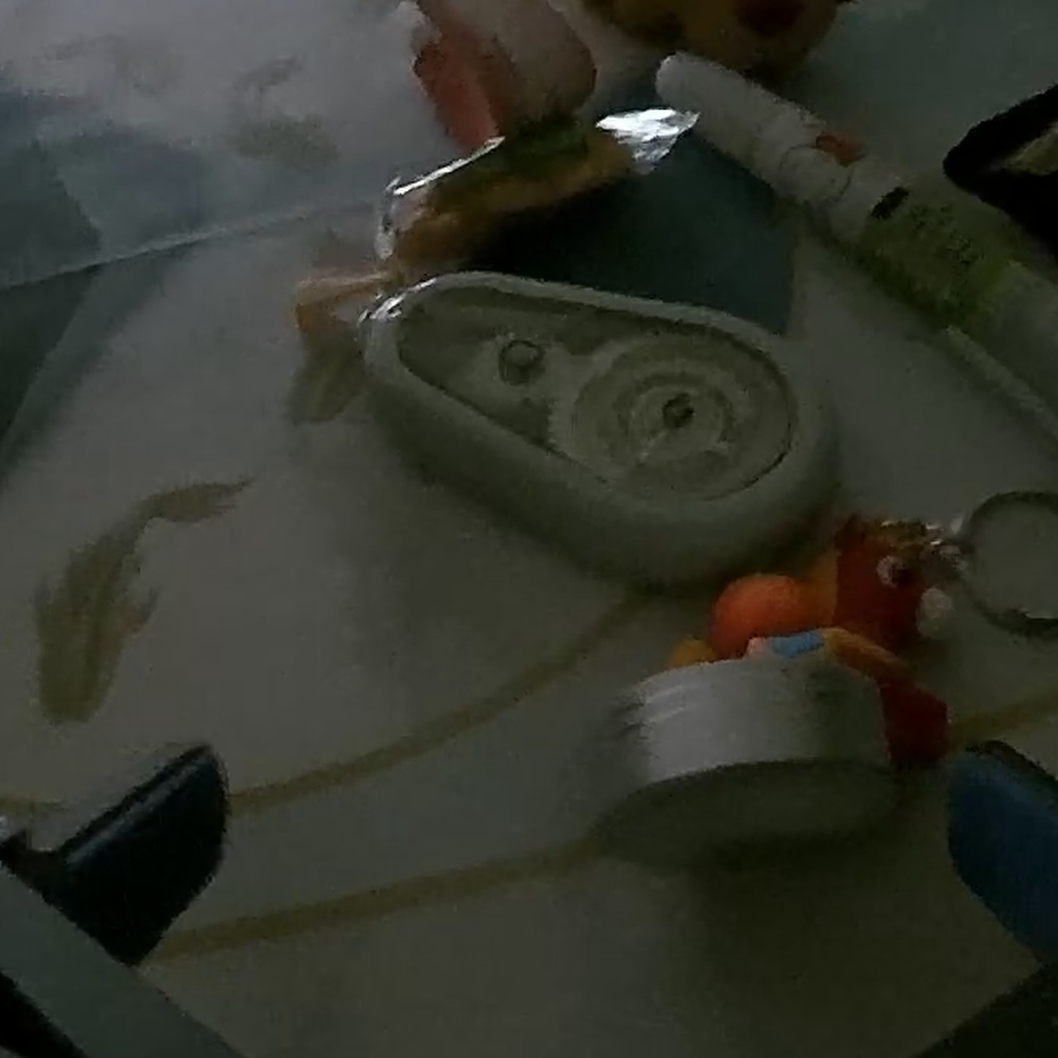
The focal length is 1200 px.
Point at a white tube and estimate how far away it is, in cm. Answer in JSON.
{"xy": [936, 254], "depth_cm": 21.9}
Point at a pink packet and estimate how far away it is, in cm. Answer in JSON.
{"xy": [494, 39], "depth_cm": 24.3}
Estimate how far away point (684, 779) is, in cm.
14.2
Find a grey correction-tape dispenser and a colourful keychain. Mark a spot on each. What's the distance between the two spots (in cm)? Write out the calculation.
Grey correction-tape dispenser: at (601, 413), depth ~ 19.7 cm
Colourful keychain: at (896, 596), depth ~ 17.9 cm
Offset in the image plane ~ 5.3 cm
Depth offset = 19.7 - 17.9 = 1.8 cm
Straight-line distance = sqrt(offset in the image plane**2 + depth offset**2) = sqrt(5.3**2 + 1.8**2) = 5.6 cm
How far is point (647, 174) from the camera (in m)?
0.254
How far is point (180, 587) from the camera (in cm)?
19.2
